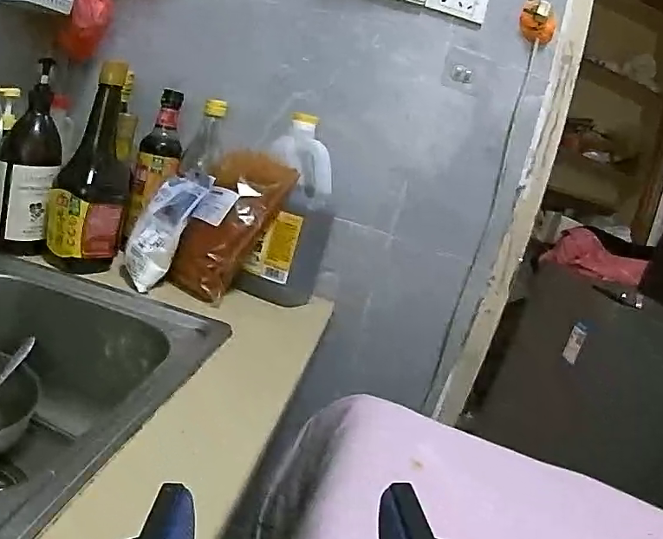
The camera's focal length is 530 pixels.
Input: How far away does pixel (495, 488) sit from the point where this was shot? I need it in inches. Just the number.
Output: 15.7
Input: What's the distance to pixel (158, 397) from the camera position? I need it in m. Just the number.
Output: 0.393
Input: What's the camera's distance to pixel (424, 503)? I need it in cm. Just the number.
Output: 35.4
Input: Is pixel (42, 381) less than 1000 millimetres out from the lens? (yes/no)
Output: Yes
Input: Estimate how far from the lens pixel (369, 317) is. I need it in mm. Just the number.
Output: 799
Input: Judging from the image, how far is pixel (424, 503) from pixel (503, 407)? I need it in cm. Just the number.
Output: 128.8
